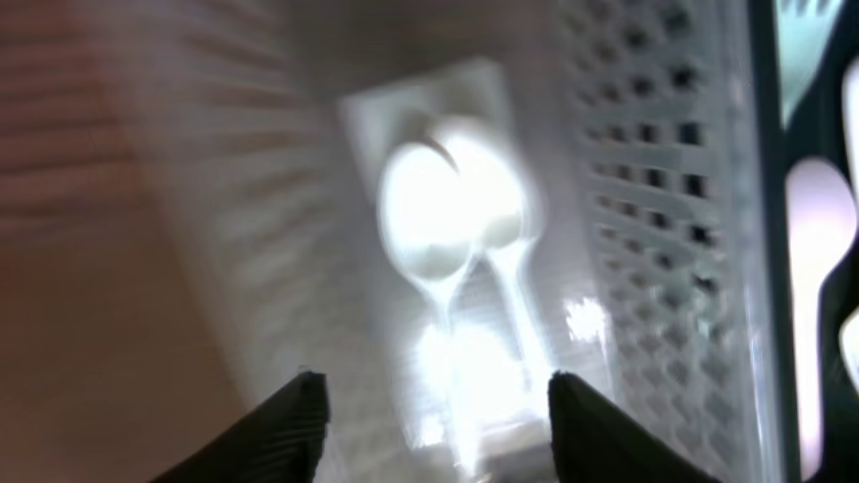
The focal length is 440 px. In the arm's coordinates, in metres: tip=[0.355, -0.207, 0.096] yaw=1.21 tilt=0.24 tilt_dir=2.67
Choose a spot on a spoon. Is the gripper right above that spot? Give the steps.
Spoon: pixel (822, 208)
Where the gripper would land: (424, 266)
Error right in the image ≈ 0.172 m
Error up in the image ≈ 0.029 m
Image right, in the arm's axes = (cos(yaw), sin(yaw)) = (cos(1.21), sin(1.21)) = (0.353, 0.936)
Image up, in the arm's axes = (-sin(yaw), cos(yaw)) = (-0.936, 0.353)
Move = error right × image right + error up × image up = 0.172 × (0.353, 0.936) + 0.029 × (-0.936, 0.353) = (0.034, 0.171) m
Goal = tip + move = (0.355, -0.207) + (0.034, 0.171) = (0.389, -0.036) m
Distance to move = √(0.034² + 0.171²) = 0.174 m
Lined up (within 0.02 m)? 0.174 ≥ 0.02, so no
